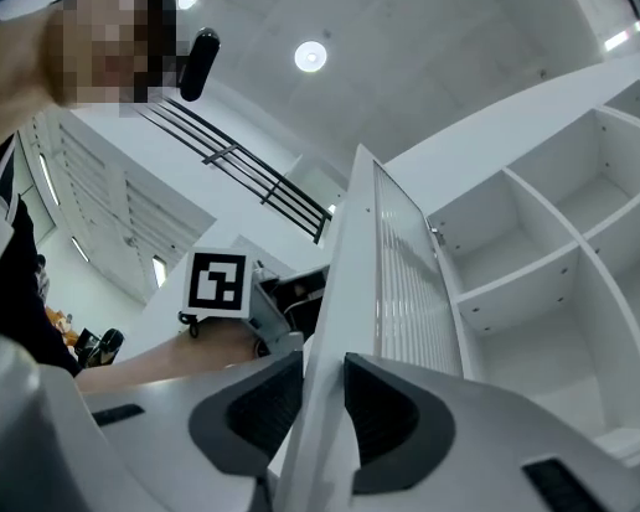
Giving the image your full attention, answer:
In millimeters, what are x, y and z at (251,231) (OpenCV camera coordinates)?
(-599, -219, 1580)

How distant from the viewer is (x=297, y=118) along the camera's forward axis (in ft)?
11.148

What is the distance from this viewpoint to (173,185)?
1.280 metres

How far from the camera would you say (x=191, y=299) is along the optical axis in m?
0.150

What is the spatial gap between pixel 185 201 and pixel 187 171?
12.58 inches

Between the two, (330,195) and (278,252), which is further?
(330,195)

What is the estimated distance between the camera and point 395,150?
4002 mm

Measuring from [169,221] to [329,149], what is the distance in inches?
133.71

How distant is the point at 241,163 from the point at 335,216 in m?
1.419

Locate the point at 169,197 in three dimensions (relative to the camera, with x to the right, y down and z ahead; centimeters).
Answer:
(-133.5, -53.2, 138.3)

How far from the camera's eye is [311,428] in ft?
0.282

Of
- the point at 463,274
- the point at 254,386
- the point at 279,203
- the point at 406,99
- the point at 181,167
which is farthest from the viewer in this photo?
the point at 406,99

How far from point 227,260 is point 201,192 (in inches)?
65.45

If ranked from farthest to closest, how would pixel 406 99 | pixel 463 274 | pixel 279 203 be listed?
pixel 406 99
pixel 279 203
pixel 463 274

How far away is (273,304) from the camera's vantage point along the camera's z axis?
0.174m

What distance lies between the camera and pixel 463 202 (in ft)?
1.497

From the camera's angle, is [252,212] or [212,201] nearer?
[212,201]

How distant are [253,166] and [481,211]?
2590mm

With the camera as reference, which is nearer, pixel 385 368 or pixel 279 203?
pixel 385 368

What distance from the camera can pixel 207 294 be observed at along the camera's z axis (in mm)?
154

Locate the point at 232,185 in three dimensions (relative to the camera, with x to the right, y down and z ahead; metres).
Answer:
(-0.854, -0.698, 1.697)

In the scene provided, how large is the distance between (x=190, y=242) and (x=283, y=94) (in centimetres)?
330.6

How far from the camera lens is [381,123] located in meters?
3.636
